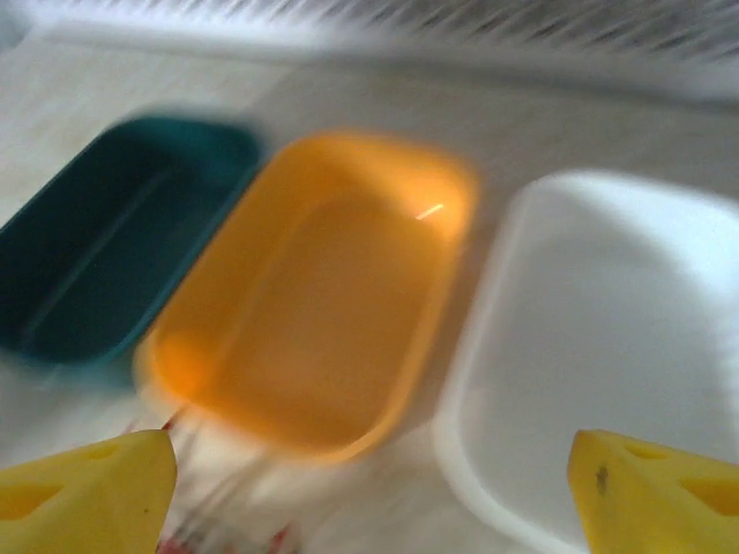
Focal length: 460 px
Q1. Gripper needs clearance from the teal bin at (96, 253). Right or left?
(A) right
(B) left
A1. (A)

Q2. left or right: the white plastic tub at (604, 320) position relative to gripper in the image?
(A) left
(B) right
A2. (B)

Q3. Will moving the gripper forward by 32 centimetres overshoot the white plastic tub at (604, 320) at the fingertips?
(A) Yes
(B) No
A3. (A)

